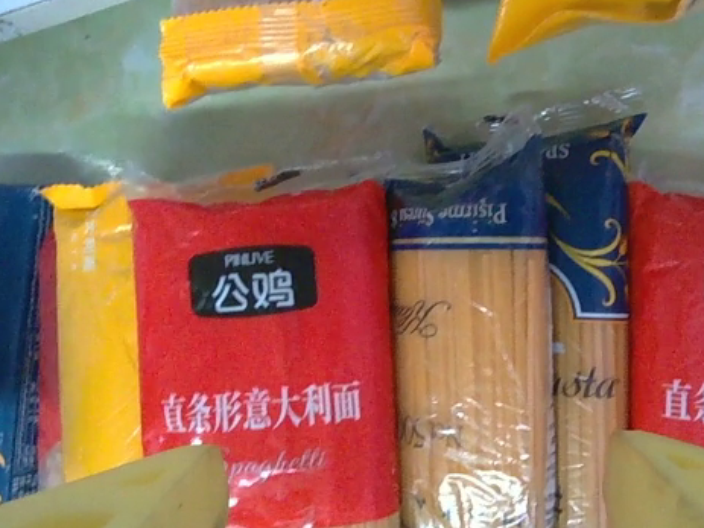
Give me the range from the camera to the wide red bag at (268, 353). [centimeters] About 18.4 cm from the camera.
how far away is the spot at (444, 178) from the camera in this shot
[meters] That's 0.198 m.
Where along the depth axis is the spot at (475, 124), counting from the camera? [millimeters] Depth: 237 mm.
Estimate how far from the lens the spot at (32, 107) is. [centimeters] 32.8 cm from the camera.
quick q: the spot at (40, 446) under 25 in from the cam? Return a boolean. True
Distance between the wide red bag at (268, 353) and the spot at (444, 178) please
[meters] ~0.081 m
